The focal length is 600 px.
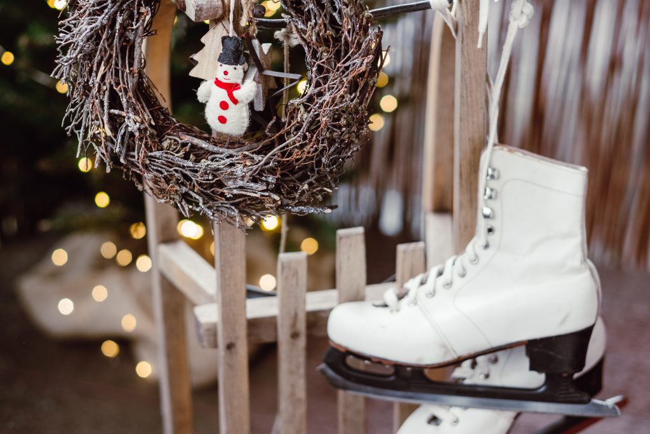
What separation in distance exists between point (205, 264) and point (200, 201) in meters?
0.48

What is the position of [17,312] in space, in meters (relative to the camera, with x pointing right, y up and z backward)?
(-1.09, -0.34, -2.11)

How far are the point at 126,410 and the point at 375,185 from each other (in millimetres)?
1427

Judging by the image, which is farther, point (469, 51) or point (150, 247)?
point (150, 247)

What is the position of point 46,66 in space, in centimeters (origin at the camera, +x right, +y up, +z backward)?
(-85, 46, -180)

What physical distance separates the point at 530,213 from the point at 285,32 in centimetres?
40

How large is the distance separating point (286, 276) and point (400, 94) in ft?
3.63

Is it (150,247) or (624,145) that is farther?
(624,145)

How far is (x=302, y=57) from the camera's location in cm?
163

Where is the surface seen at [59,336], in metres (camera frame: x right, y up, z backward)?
(-0.86, -0.39, -1.94)

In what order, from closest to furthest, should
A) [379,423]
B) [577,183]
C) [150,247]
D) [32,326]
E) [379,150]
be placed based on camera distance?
1. [577,183]
2. [150,247]
3. [379,423]
4. [32,326]
5. [379,150]

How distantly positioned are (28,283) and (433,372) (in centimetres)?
153

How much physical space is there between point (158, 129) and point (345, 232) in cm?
36

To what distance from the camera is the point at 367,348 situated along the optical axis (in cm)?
86

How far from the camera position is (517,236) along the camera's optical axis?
806 millimetres

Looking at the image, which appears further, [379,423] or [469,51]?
[379,423]

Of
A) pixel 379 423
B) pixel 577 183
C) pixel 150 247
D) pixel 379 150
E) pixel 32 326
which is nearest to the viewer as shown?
pixel 577 183

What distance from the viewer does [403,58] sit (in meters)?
2.44

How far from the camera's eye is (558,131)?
233cm

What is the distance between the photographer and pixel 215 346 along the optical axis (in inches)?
39.9

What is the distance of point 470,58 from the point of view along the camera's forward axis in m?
0.81

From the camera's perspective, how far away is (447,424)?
0.90 metres

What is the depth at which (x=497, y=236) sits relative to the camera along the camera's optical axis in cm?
81
